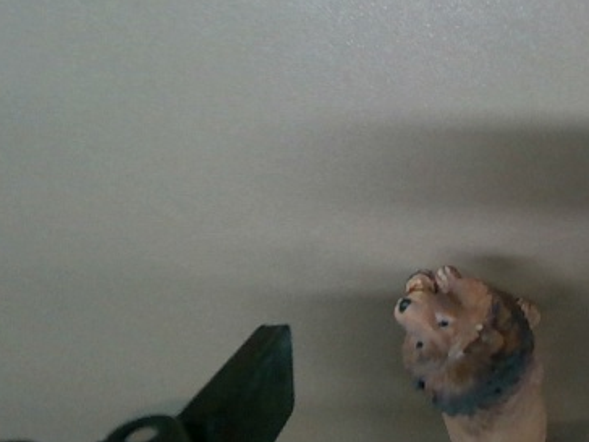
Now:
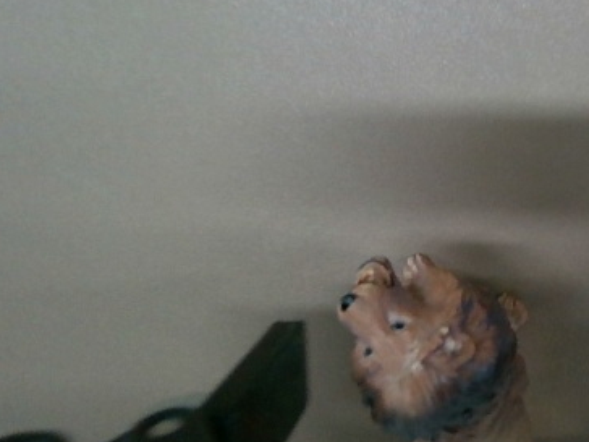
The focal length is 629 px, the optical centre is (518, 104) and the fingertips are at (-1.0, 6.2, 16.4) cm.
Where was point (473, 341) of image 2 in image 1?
[502, 335]
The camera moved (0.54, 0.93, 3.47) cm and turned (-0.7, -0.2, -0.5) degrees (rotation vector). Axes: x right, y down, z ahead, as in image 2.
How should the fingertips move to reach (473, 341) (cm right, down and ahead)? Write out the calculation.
Same point in image 1: (502, 335)
Lens distortion: small
With the camera's turn undone = (502, 335) rotated by (0.7, 0.2, 0.5) degrees = (502, 326)
Disparity in x = 502 - 473 = 29 px
Pixels from centre = 502 - 518 = -16 px
Depth = (focal length * move right - pixels from centre * move ahead) / disparity = (629 * 0.54 - (-16) * 3.47) / 29 = (339.66 - (-55.52)) / 29 = 395.18 / 29 = 13.6 cm
Right of the camera = (x - centre x) * depth / focal length = (473 - 518) * 13.6 / 629 = -1.0 cm
Down from the camera = (y - centre y) * depth / focal length = (341 - 104) * 13.6 / 629 = 5.1 cm
From the fingertips = (right, down, depth) - fingertips = (-1.0, 5.1, 13.6) - (-1.0, 6.2, 16.4) = (0.0, -1.1, -2.8) cm
If I closed now, would that point be between the fingertips? maybe
